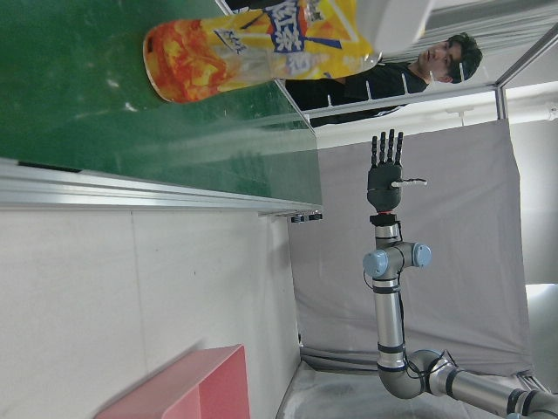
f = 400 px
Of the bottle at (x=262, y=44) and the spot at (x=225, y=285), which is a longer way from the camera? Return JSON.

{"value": "spot at (x=225, y=285)"}

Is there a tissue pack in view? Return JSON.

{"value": false}

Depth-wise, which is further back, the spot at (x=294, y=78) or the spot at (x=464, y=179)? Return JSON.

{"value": "spot at (x=464, y=179)"}

